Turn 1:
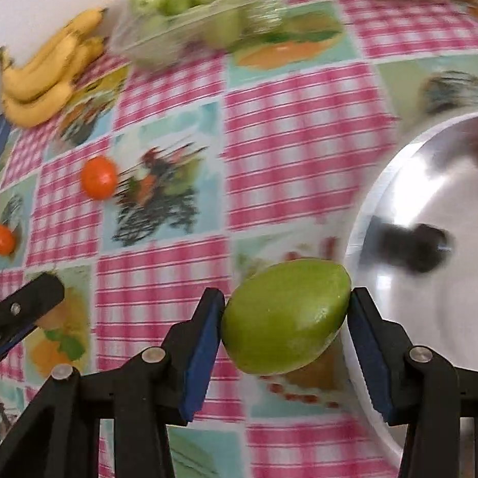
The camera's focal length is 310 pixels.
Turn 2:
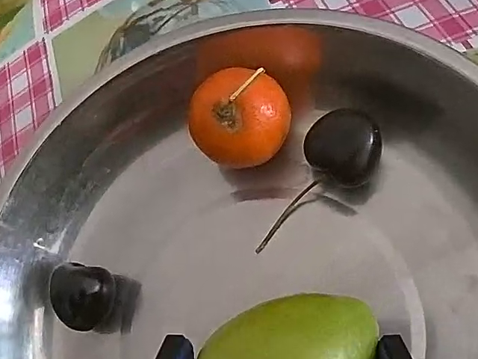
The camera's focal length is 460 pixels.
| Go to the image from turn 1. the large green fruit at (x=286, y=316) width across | 48 mm. |
